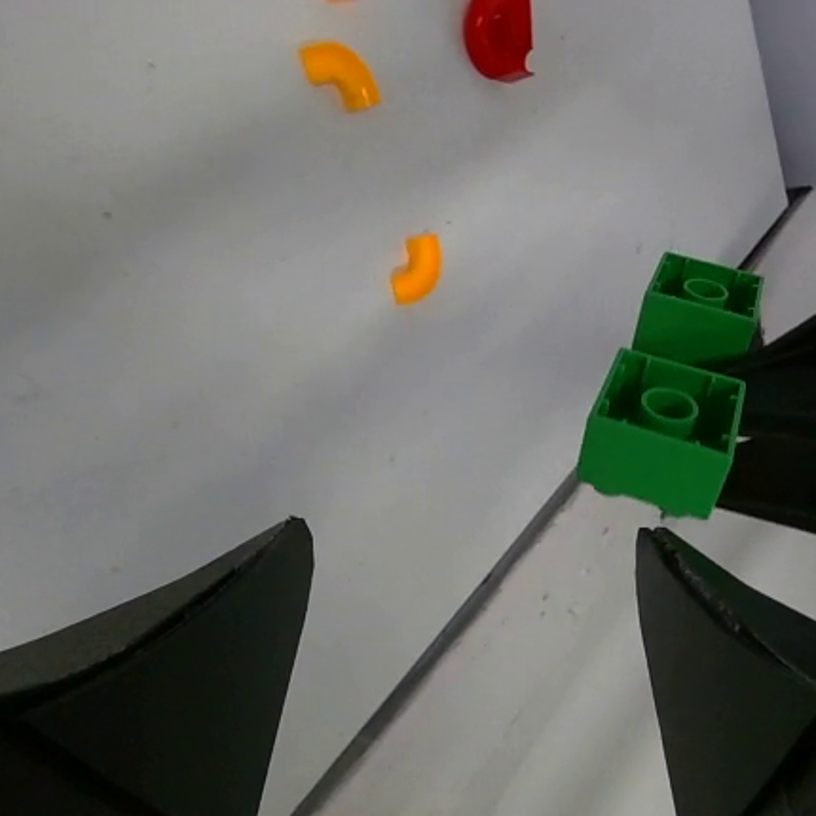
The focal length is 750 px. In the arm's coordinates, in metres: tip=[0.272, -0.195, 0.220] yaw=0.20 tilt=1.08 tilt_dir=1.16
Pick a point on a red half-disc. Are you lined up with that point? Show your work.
Red half-disc: pixel (500, 31)
Where the gripper would land if it went straight down: (100, 461)
Gap right in the picture ≈ 0.208 m
Gap up in the picture ≈ 0.232 m
Picture right, in the arm's axes = (cos(yaw), sin(yaw)) = (cos(0.20), sin(0.20)) = (0.980, 0.199)
Picture up, in the arm's axes = (-sin(yaw), cos(yaw)) = (-0.199, 0.980)
Move = gap right * picture right + gap up * picture up = 0.208 * (0.980, 0.199) + 0.232 * (-0.199, 0.980) = (0.158, 0.269) m
Goal = tip + move = (0.272, -0.195) + (0.158, 0.269) = (0.430, 0.074) m
Length of the move = sqrt(0.158^2 + 0.269^2) = 0.312 m
Lined up (within 0.02 m)? 0.312 >= 0.02, so no
